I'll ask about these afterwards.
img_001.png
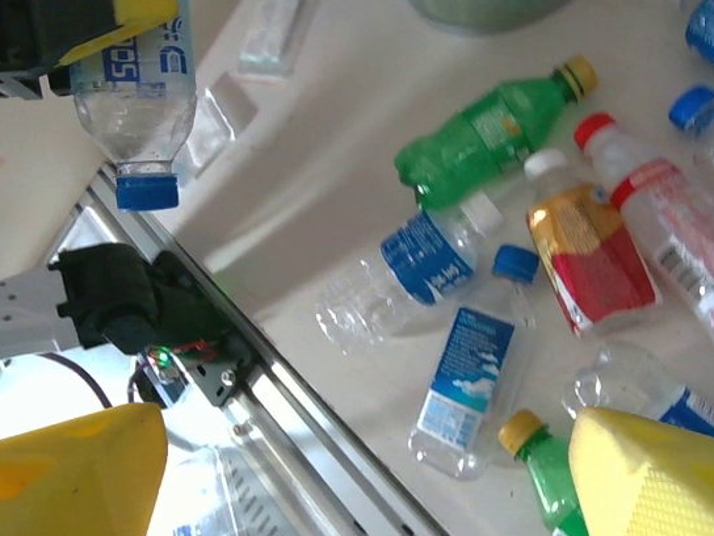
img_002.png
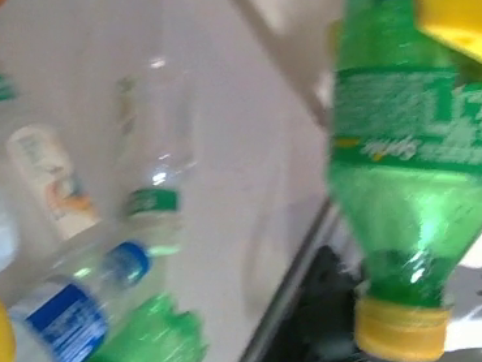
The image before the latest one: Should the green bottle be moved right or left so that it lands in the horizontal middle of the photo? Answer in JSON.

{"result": "left"}

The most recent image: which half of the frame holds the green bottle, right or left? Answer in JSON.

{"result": "right"}

